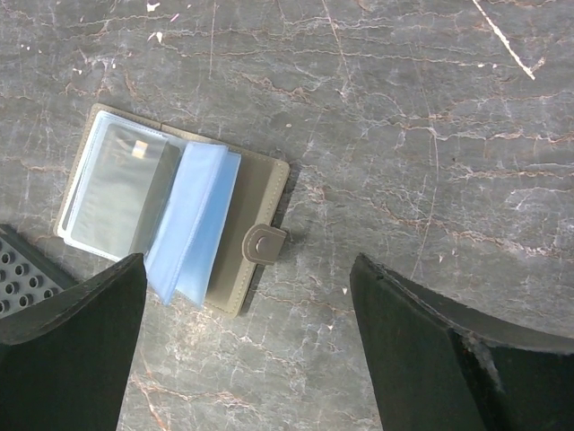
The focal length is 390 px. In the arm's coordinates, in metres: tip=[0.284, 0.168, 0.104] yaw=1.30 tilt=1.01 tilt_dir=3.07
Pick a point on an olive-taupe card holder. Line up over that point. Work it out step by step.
Olive-taupe card holder: at (252, 240)
Going straight down, the gripper lands at: (295, 257)
Error right in the picture ~ -0.016 m
Error up in the picture ~ 0.010 m
Picture right, in the arm's axes = (cos(yaw), sin(yaw)) = (cos(1.30), sin(1.30)) = (0.267, 0.964)
Picture up, in the arm's axes = (-sin(yaw), cos(yaw)) = (-0.964, 0.267)
Move = error right * picture right + error up * picture up = -0.016 * (0.267, 0.964) + 0.010 * (-0.964, 0.267) = (-0.014, -0.013) m
New position = tip + move = (0.284, 0.168) + (-0.014, -0.013) = (0.270, 0.155) m
Distance to move = sqrt((-0.014)**2 + (-0.013)**2) = 0.019 m
Lined up already (within 0.02 m)? 0.019 < 0.02, so yes
